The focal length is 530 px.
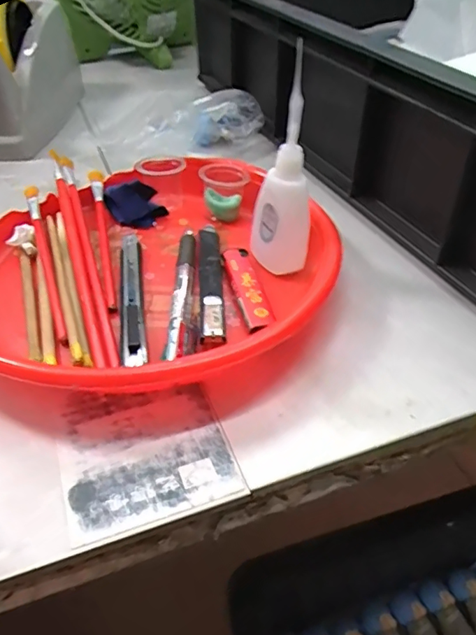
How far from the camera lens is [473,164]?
1.008 ft

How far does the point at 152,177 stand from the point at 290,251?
0.139 m

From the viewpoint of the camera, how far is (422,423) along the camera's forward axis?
27.0cm

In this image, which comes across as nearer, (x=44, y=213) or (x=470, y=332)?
(x=470, y=332)

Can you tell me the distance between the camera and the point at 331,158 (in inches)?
21.40

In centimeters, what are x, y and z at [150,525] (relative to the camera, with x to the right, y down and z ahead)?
(-3.8, 9.1, 22.8)

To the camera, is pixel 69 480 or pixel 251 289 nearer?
pixel 69 480

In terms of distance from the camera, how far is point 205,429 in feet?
0.879

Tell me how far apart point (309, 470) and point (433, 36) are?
1.279ft

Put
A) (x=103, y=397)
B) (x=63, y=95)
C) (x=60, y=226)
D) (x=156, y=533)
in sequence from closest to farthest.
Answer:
(x=156, y=533) → (x=103, y=397) → (x=60, y=226) → (x=63, y=95)

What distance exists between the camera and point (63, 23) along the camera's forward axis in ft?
2.177

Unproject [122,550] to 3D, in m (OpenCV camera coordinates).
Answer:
(-0.051, 0.103, 0.229)

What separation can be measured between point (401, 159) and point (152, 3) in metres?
0.468

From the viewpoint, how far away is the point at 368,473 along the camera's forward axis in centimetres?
26.3

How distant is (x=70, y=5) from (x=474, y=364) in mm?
685

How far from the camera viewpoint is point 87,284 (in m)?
0.338

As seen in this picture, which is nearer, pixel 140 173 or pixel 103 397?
pixel 103 397

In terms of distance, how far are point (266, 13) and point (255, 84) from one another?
2.67 inches

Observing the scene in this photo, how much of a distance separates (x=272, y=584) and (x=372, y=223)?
280 mm

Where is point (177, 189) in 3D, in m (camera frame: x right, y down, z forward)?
(-0.050, -0.104, 0.432)

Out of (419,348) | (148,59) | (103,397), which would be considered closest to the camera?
(103,397)

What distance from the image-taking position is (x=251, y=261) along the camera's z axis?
359mm

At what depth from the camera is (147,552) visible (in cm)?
23.6
